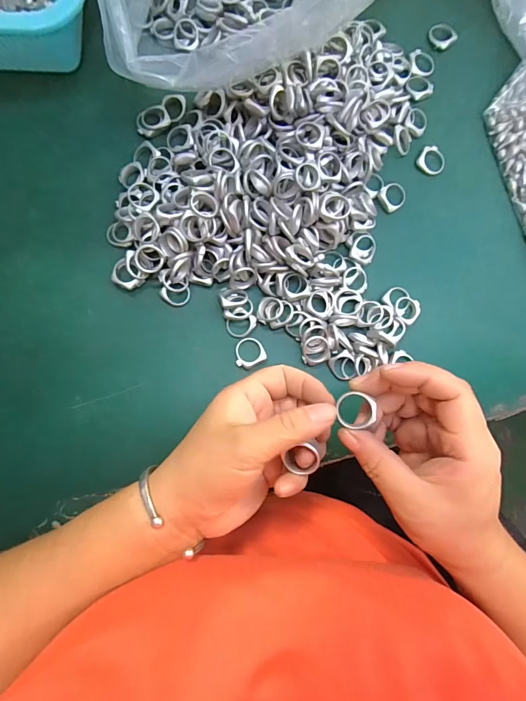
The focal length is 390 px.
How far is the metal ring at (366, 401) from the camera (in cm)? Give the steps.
Opposite edges: (336, 411), (377, 411)
Actual size ≈ 2.5 cm
Apparent size = 377 - 336 = 41 px
Distance from the camera = focal length × actual size / apparent size = 390 × 2.5 / 41 = 23.8 cm
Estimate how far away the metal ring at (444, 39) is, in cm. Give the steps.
Opposite edges: (431, 45), (452, 28)
Actual size ≈ 2.5 cm
Apparent size = √((452 - 431)² + (45 - 28)²) = 27 px
Distance from the camera = focal length × actual size / apparent size = 390 × 2.5 / 27 = 36.1 cm
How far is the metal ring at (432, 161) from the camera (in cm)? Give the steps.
Opposite edges: (430, 145), (430, 176)
Actual size ≈ 2.6 cm
Apparent size = 176 - 145 = 31 px
Distance from the camera = focal length × actual size / apparent size = 390 × 2.6 / 31 = 32.7 cm
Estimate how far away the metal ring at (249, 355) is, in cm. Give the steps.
Opposite edges: (249, 337), (249, 370)
Actual size ≈ 2.5 cm
Apparent size = 370 - 337 = 33 px
Distance from the camera = focal length × actual size / apparent size = 390 × 2.5 / 33 = 29.5 cm
